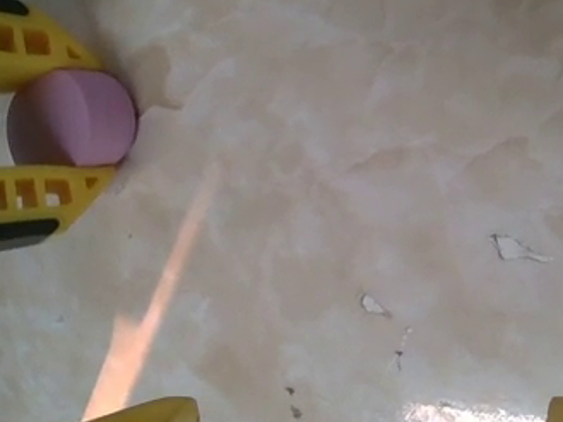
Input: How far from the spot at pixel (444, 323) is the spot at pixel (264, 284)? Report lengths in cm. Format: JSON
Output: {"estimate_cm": 7.1}
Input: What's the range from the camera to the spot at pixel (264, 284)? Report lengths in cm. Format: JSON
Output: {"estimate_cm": 24.4}
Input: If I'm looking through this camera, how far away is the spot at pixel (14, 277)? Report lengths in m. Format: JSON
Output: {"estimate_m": 0.356}
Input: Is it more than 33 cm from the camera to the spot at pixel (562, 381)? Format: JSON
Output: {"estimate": false}
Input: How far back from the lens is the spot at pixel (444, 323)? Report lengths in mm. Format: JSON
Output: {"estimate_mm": 198}
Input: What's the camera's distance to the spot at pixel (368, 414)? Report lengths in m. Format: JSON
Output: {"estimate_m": 0.222}
